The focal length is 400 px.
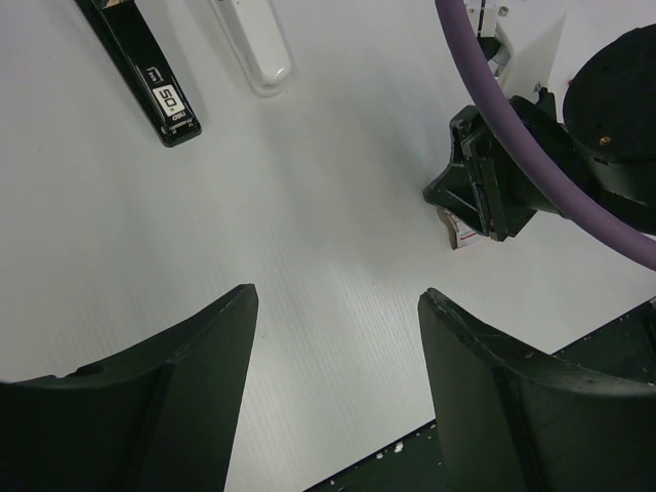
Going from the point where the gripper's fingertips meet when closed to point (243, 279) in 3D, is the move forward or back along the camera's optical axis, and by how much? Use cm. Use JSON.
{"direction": "forward", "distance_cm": 16.7}

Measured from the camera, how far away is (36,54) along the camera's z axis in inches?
11.32

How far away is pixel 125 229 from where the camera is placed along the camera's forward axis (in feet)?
0.965

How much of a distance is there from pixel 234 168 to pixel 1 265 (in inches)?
6.80

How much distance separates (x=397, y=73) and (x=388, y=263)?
0.590 ft

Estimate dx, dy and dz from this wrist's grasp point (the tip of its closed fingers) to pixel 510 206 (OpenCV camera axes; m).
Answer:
(0.120, -0.046, 0.121)

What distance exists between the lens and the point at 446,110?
388 millimetres

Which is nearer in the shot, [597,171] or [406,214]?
[597,171]

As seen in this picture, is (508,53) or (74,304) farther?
(74,304)

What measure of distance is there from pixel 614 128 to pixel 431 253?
8.67 inches

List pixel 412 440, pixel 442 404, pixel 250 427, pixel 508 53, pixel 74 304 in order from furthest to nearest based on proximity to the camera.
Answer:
pixel 412 440, pixel 250 427, pixel 74 304, pixel 508 53, pixel 442 404

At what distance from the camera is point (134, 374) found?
0.070 metres

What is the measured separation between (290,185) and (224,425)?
0.802 ft

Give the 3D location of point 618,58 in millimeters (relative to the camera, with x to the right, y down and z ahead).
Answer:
(115, -76, 159)

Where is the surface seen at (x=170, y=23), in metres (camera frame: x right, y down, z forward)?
(-0.130, -0.179, 0.318)

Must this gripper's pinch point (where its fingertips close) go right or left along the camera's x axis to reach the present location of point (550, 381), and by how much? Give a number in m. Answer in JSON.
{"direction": "right", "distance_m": 0.035}

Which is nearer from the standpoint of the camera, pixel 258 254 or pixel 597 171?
pixel 597 171

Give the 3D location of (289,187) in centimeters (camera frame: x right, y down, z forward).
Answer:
(-3.6, -5.0, 33.4)

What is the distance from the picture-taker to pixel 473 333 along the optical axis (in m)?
0.098

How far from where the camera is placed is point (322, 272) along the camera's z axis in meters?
0.335

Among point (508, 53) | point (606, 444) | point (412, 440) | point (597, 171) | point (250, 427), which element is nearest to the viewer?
point (606, 444)

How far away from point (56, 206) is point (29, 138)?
0.170 feet

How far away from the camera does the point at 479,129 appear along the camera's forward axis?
24.9 centimetres

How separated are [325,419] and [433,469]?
110 millimetres

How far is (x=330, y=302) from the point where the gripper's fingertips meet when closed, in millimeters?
188

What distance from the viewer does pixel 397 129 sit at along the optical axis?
14.55 inches

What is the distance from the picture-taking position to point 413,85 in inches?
14.93
